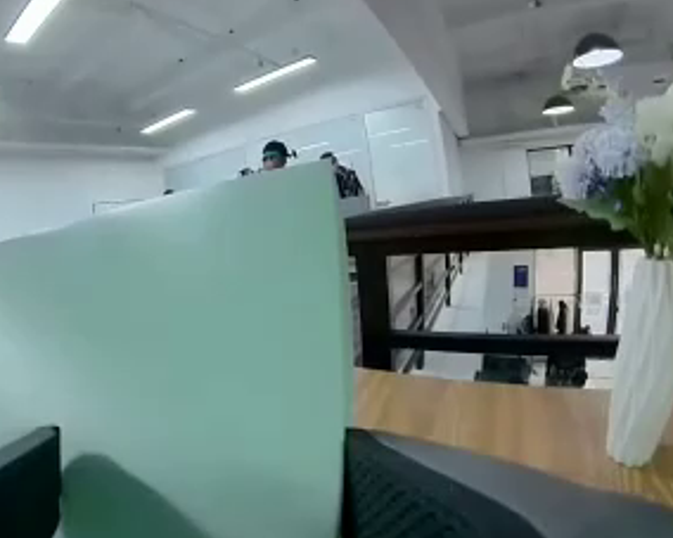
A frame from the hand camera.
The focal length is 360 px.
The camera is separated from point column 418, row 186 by 201.0 in.
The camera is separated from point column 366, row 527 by 3.5 in.
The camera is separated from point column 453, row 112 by 202.7 in.
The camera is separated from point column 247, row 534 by 3.4 in.
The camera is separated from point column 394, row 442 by 3.8 in.
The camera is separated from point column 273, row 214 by 5.4 in.
